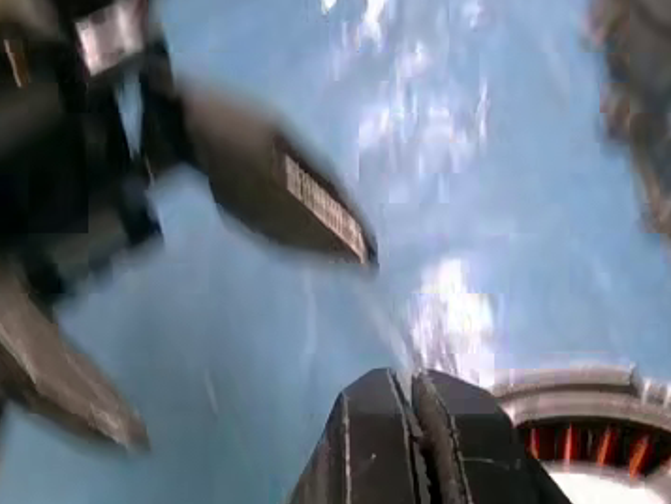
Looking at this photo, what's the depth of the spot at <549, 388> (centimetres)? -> 14.5 cm
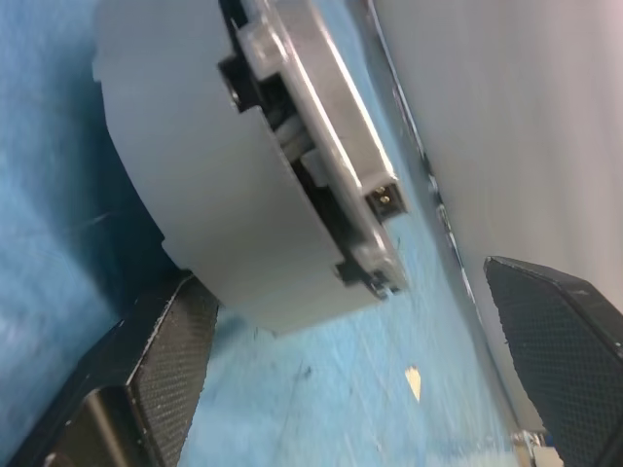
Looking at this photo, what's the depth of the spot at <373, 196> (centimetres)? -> 7.4 cm
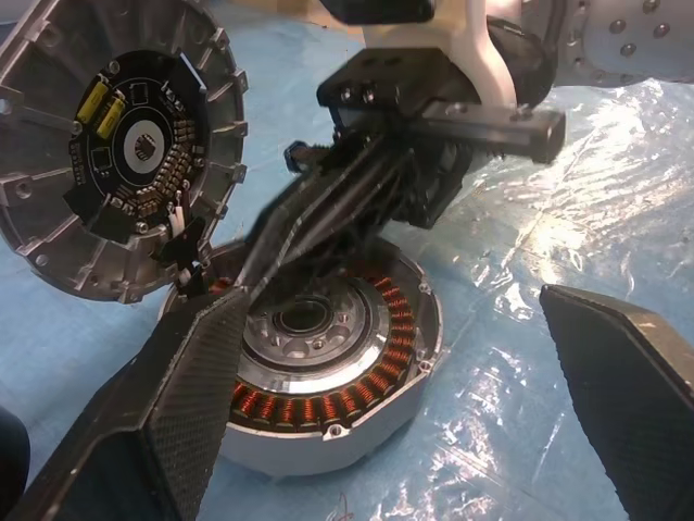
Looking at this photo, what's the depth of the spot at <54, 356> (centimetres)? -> 16.4 cm
